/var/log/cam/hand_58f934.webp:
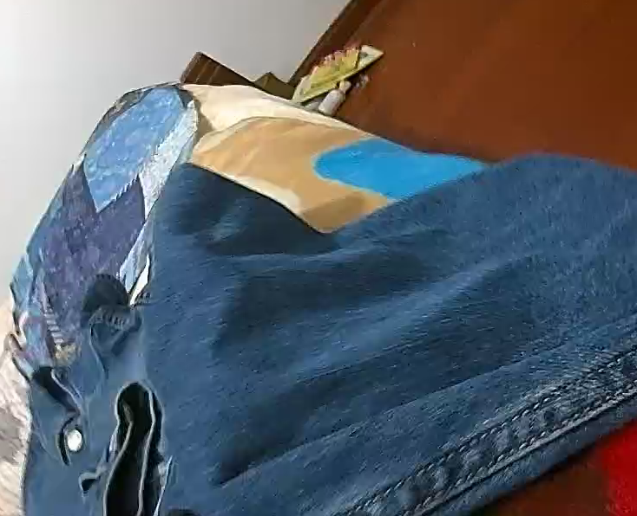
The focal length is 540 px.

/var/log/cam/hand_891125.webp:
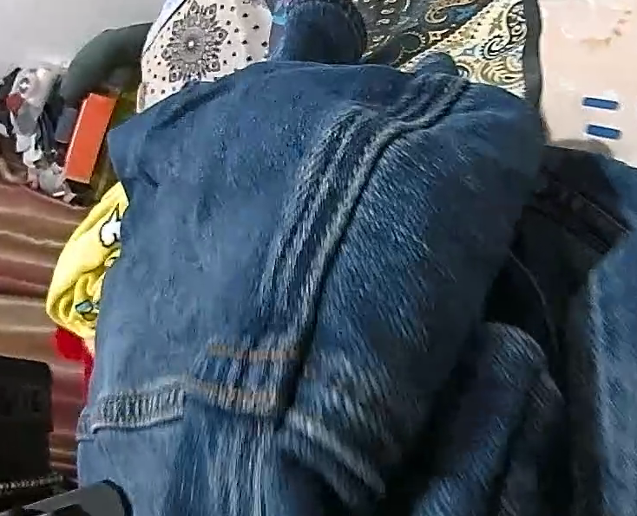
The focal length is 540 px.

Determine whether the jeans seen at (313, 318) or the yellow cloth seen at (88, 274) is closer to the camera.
The jeans
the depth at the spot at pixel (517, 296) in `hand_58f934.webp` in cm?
14 cm
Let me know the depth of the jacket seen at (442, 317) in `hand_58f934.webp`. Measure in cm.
14 cm
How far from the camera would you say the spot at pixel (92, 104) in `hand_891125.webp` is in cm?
149 cm
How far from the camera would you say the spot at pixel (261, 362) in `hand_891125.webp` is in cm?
8 cm
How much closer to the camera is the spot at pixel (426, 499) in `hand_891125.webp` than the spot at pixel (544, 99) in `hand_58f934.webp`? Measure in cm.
82 cm
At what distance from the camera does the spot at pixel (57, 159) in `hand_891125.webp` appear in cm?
172 cm
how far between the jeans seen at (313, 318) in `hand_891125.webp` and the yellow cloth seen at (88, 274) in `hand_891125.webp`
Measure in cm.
62 cm
